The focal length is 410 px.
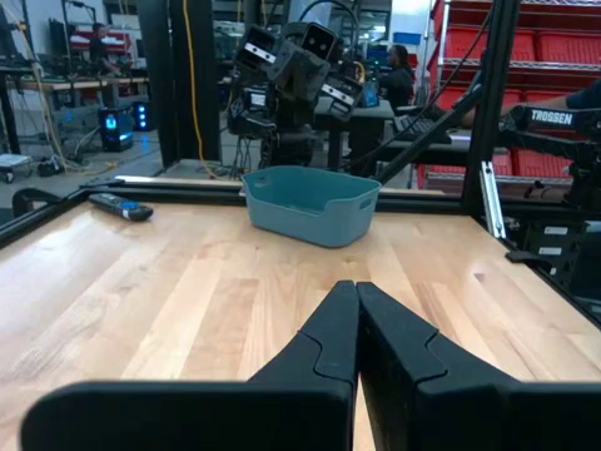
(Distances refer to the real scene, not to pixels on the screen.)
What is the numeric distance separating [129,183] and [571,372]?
79.4 cm

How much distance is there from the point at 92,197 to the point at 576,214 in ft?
3.051

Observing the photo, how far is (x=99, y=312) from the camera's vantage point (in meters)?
0.426

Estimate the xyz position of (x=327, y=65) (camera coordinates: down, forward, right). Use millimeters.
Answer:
(-222, 563, 38)

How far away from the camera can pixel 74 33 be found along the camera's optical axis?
441.7cm

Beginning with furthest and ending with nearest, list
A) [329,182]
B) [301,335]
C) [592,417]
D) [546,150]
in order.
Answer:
[546,150]
[329,182]
[301,335]
[592,417]

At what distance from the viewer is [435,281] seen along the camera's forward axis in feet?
1.653

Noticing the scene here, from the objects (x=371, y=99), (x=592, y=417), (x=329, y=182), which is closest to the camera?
(x=592, y=417)

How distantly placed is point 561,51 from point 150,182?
2917mm

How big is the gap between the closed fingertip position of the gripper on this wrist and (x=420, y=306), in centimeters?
36.5

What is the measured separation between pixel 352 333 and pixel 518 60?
10.475 feet

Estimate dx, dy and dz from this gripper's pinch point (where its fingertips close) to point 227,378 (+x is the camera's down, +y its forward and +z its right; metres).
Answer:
(0.106, 0.228, -0.077)

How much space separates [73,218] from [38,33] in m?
4.480

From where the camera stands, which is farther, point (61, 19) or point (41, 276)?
point (61, 19)

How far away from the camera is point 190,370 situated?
34.6 cm

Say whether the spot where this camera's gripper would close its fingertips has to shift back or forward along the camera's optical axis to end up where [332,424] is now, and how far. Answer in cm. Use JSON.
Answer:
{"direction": "back", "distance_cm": 7.3}

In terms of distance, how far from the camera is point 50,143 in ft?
14.737

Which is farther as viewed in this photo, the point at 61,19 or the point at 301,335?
the point at 61,19

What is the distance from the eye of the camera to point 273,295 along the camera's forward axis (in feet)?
1.532

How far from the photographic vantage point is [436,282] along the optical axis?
500 mm

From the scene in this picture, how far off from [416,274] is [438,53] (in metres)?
2.484

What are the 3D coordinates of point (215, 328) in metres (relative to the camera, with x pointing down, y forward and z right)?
(0.101, 0.401, -0.082)

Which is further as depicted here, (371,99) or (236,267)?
(371,99)

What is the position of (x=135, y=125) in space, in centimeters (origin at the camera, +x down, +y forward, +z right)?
(-131.4, 548.6, -216.7)

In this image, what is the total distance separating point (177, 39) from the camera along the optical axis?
3852 mm

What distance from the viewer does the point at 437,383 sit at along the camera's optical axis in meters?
0.054

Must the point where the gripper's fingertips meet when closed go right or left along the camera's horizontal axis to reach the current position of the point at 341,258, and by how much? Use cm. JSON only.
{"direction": "right", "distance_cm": 4.1}
